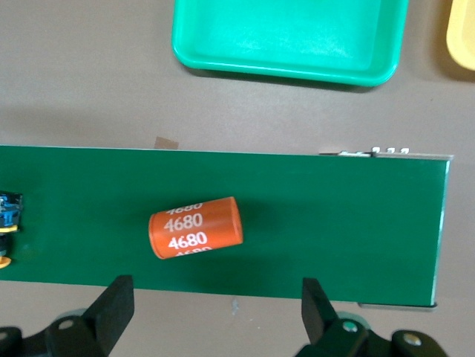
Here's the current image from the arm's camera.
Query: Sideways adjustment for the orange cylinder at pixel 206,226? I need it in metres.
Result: 0.016 metres to the left
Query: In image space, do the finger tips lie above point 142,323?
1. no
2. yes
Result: 2
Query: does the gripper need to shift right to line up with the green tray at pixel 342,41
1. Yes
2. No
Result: 1
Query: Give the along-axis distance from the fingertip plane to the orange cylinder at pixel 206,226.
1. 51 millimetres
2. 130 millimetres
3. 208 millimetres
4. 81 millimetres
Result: 4
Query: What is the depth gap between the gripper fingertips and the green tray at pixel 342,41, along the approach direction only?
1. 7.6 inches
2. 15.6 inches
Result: 1
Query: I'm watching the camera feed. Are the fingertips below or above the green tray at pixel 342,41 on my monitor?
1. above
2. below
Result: 2
